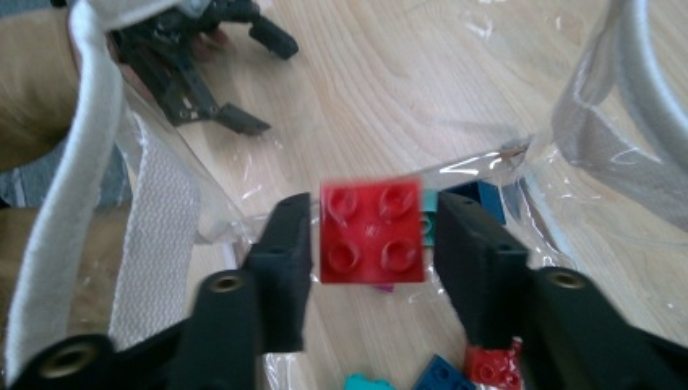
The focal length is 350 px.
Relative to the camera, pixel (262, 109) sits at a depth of 0.307m.
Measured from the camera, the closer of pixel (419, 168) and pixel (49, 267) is pixel (49, 267).
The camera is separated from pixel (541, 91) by 0.304m.
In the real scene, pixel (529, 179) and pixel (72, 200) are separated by 0.290m, point to point.
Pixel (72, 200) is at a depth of 0.078m.
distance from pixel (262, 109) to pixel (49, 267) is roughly 0.251m
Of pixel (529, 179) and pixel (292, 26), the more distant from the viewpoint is pixel (292, 26).
